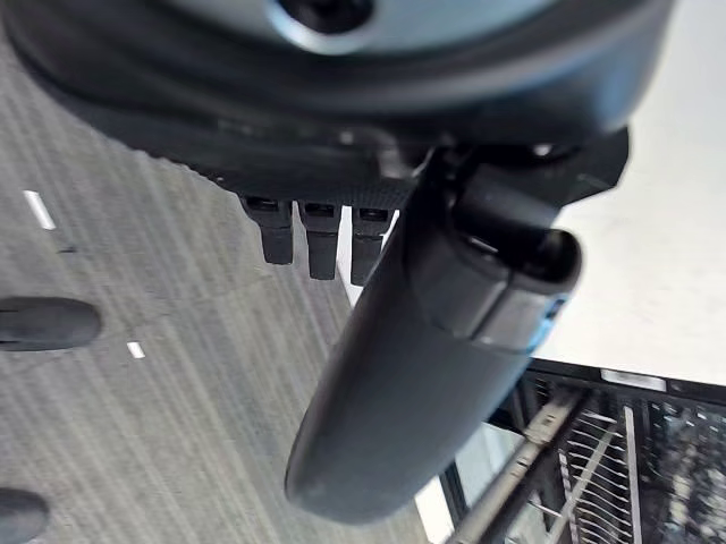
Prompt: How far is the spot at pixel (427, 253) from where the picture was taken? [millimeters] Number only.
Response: 54

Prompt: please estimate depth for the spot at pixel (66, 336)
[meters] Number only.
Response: 0.501

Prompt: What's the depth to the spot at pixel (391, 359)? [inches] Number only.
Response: 2.4

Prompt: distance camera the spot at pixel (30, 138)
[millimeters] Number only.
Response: 491

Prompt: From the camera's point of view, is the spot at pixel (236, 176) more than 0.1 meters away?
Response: nope

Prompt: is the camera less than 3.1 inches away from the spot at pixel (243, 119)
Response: yep

